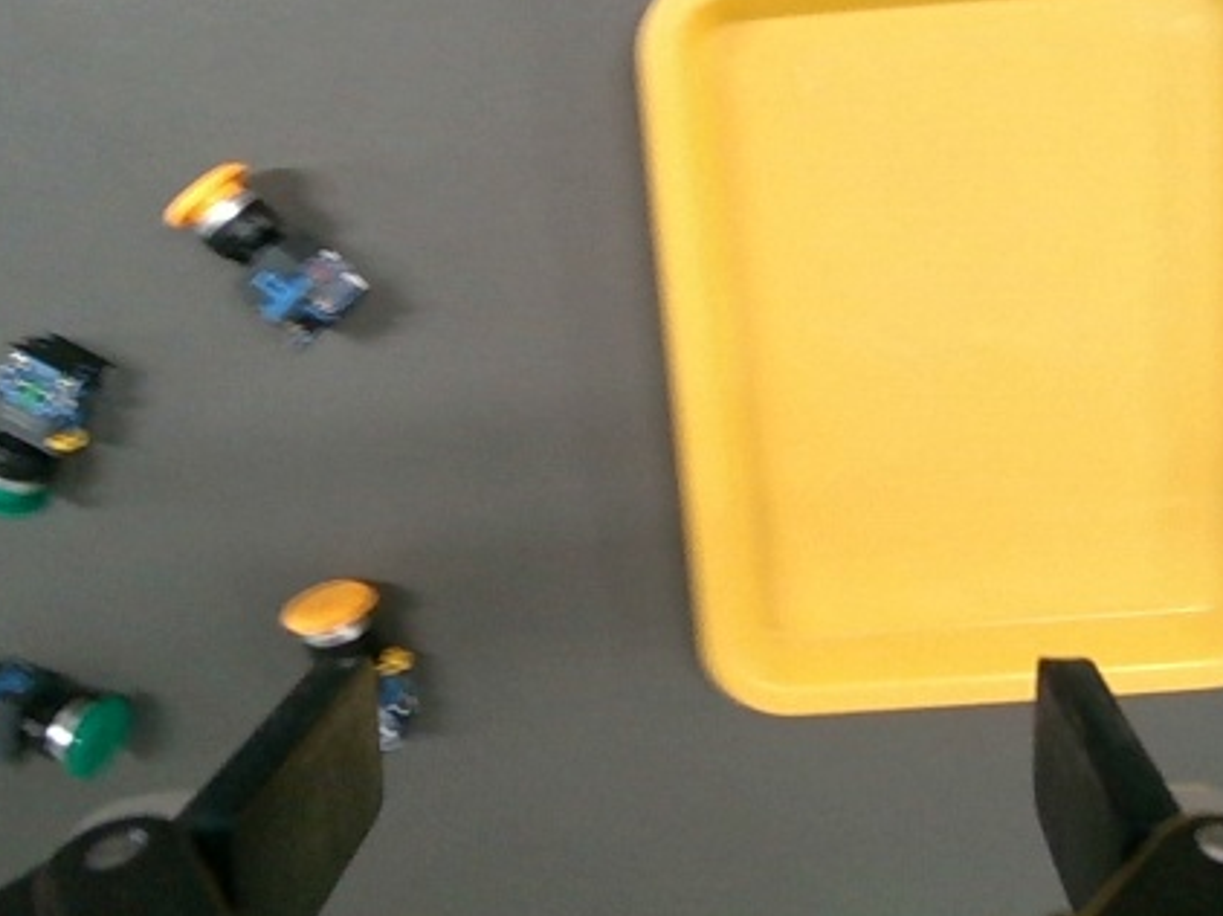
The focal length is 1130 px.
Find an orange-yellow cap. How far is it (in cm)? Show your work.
Location: (224, 181)
Endpoints: (169, 221), (244, 166)
Apparent span = sqrt((244 - 169)^2 + (221 - 166)^2) = 93 px
True span: about 3.9 cm
Distance = focal length * true span / apparent span = 1130 * 3.9 / 93 = 47.4 cm
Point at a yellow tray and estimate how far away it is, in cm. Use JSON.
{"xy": [978, 184], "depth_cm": 48.6}
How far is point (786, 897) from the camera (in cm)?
57.1
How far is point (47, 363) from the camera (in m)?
0.497
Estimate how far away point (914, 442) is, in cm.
51.3
